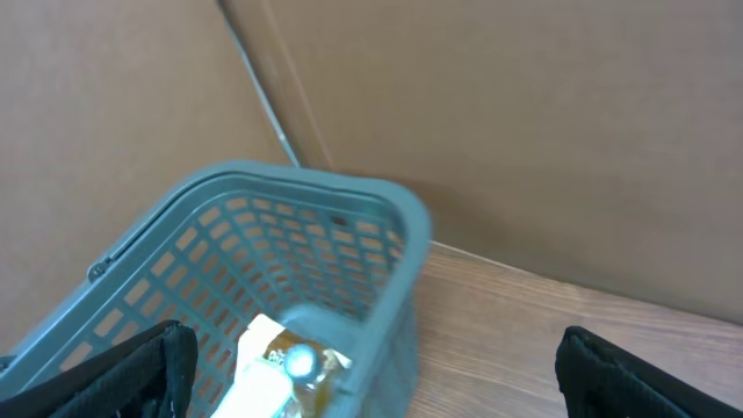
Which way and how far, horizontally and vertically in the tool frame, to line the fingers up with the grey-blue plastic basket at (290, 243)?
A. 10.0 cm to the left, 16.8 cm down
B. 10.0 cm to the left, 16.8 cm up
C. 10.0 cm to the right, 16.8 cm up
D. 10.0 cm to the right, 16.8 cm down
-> A.
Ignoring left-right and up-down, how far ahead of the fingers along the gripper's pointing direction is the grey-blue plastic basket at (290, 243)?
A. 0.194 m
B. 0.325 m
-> B.
